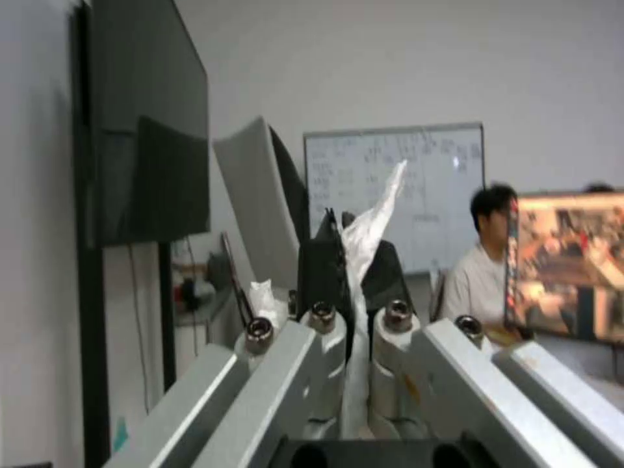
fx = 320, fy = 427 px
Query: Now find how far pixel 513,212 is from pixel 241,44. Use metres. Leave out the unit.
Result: 2.263
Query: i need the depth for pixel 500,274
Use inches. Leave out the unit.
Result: 70.6
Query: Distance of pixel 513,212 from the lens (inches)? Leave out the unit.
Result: 44.0
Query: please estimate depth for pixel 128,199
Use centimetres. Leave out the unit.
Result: 71.0
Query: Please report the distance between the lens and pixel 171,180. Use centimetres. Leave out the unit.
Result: 99.9
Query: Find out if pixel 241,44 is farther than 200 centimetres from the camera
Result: Yep
